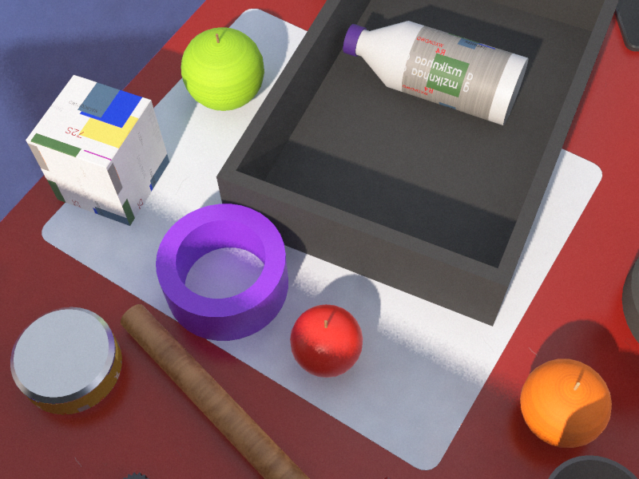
Q: Need depth of the bottle at 441,68 from the camera. Measure in millimetres.
A: 790 millimetres
Q: Need depth of the can at 66,361 from the camera. Measure in millimetres.
A: 677 millimetres
Q: Need depth of the spot at 385,431 from the camera. Measure in millimetres.
A: 677 millimetres
